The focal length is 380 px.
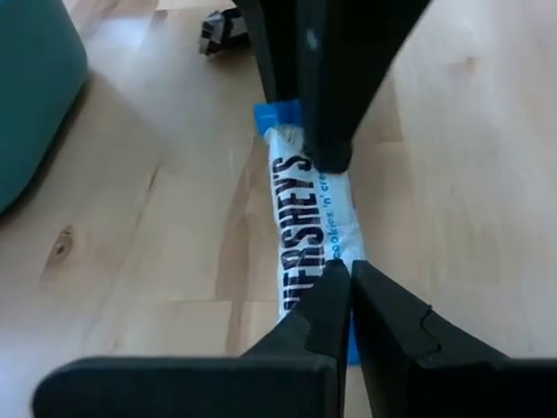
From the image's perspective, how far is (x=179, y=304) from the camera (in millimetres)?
117

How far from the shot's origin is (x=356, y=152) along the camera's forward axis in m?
0.135

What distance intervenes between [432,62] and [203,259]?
121 millimetres

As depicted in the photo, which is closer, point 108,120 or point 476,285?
point 476,285

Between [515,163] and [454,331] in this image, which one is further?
[515,163]

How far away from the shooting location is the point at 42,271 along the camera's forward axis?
0.133 m

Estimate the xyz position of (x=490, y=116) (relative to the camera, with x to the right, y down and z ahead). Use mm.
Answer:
(79, -34, 133)

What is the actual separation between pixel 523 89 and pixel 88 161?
0.565ft

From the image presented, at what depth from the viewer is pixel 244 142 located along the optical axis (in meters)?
0.146

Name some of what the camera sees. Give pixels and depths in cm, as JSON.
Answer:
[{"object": "blue-and-white candy bar", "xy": [311, 221], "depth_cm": 11.6}]

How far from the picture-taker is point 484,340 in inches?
3.75

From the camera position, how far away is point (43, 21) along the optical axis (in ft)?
0.530

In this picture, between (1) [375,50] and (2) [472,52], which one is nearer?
(1) [375,50]

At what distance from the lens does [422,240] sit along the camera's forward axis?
11.3 centimetres

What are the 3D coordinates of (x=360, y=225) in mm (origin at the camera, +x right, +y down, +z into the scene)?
(27, 5, 119)

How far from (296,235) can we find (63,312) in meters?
0.077

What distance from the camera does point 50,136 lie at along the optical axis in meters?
0.166

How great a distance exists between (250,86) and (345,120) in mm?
61
